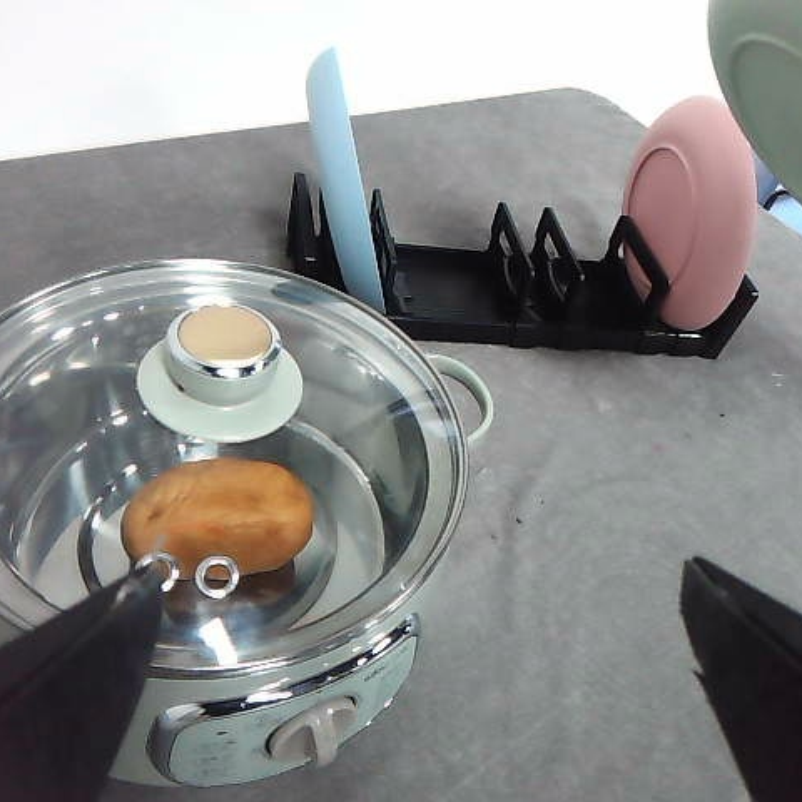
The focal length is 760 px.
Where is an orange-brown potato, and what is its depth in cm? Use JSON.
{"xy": [246, 510], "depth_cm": 38.2}
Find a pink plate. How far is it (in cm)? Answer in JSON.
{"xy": [690, 187], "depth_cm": 61.5}
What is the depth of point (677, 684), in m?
0.480
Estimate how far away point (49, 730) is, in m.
0.092
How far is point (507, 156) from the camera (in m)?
0.942
